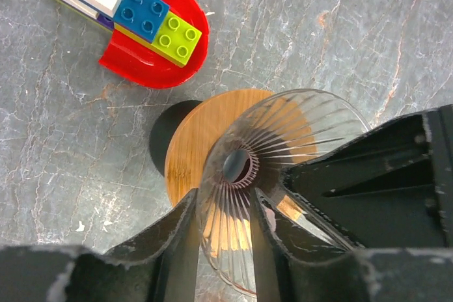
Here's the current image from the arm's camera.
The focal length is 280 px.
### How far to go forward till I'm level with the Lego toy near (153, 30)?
Approx. 5.3 in.

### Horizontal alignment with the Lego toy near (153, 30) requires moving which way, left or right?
Left.

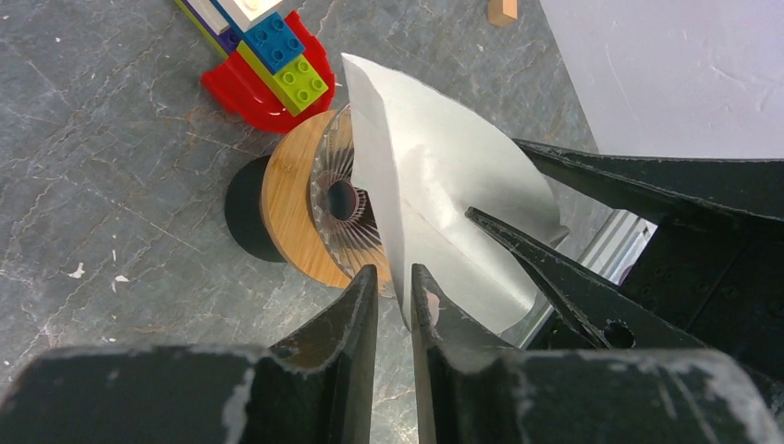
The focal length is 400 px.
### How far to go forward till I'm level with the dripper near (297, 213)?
Approx. 2.1 in.

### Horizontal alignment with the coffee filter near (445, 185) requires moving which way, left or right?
Right.

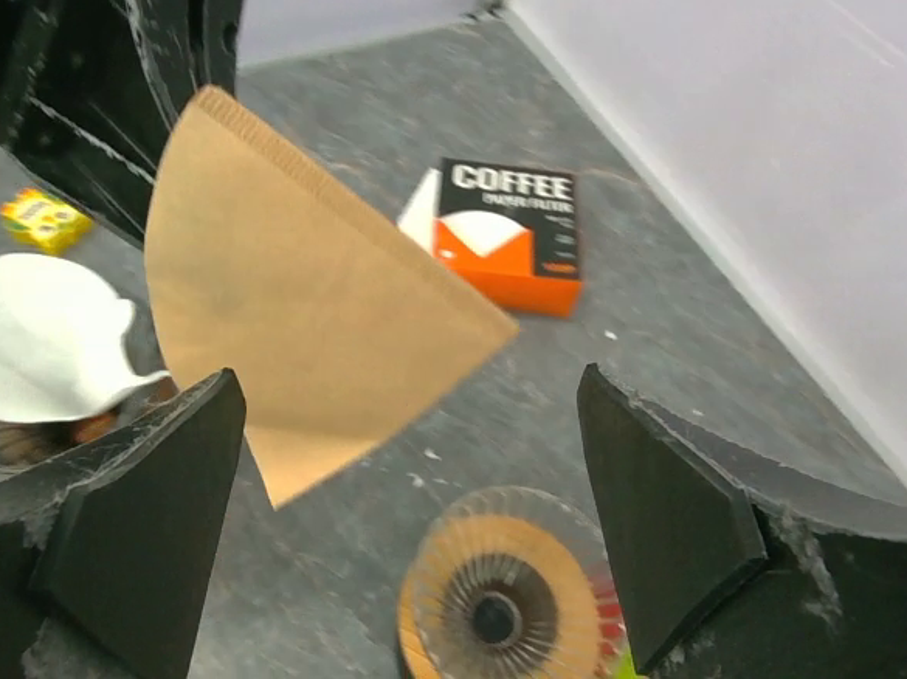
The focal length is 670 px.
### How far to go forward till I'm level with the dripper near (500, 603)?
Approx. 0.7 in.

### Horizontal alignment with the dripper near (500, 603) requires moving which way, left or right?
Right.

